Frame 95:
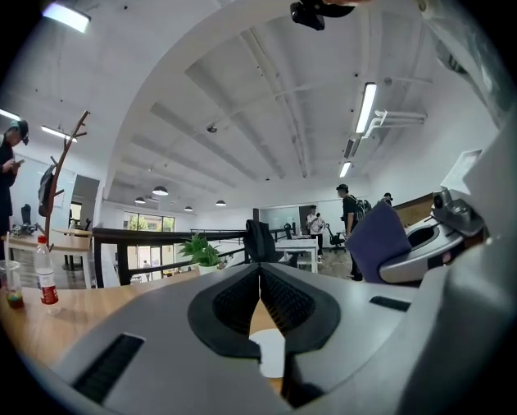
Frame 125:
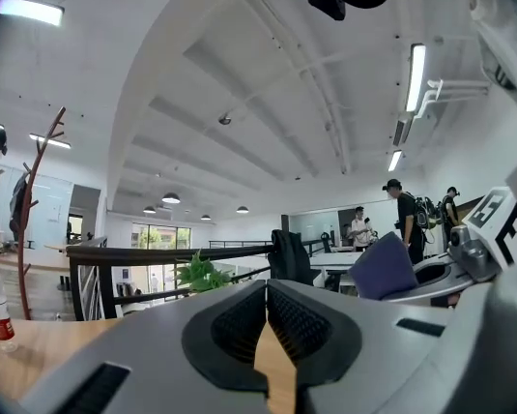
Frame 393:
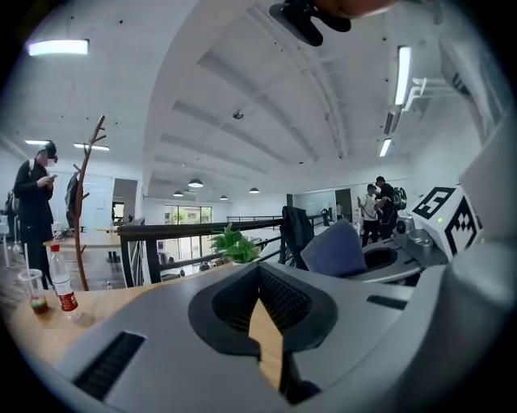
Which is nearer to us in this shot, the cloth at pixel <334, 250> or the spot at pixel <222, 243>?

The cloth at pixel <334, 250>

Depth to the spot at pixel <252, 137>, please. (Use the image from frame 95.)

3.23m

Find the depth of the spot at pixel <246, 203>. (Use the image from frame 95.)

6.09m

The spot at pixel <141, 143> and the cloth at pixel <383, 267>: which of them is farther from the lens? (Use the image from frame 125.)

The spot at pixel <141, 143>

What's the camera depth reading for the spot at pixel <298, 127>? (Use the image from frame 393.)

3.19m

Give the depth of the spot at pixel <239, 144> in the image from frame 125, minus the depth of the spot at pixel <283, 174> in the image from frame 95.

-1.71m

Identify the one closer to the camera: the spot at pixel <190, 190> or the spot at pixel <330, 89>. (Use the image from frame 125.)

The spot at pixel <330, 89>

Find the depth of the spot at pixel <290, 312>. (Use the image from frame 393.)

0.06m

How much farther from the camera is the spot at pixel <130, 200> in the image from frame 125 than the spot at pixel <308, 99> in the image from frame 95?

3.14m

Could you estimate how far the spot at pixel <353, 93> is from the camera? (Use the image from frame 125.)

1.95m

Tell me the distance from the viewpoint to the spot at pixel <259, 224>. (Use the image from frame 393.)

1.17m

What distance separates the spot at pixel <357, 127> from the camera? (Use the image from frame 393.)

2.63m

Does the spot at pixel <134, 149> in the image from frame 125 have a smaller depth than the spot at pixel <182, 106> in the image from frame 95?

No

